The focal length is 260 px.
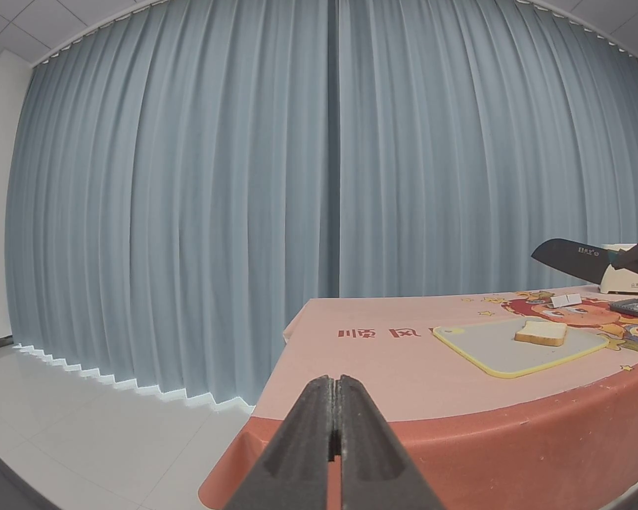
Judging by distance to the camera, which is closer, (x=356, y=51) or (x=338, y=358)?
(x=338, y=358)

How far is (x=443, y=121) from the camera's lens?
115.1cm

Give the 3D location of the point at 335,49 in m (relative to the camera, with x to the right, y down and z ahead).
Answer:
(0.080, -1.119, 1.154)

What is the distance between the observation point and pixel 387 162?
1170 mm

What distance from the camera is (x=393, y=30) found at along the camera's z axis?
114.6 cm

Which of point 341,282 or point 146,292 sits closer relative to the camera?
point 341,282

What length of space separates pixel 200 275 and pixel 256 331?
0.42 meters

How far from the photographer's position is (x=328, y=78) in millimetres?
1174

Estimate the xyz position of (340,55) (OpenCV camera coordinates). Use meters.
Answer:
(0.107, -1.053, 1.131)

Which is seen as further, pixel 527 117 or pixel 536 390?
pixel 527 117

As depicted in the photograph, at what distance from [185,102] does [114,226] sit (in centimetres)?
83.5

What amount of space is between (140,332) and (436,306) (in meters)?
1.59

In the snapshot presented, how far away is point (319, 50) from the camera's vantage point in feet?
3.80

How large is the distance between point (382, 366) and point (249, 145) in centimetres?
121.2

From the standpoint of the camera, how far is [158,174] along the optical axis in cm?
126.1

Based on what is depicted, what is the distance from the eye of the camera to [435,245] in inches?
47.25

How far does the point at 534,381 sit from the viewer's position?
0.718 ft

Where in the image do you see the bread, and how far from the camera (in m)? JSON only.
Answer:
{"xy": [542, 331], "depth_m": 0.317}
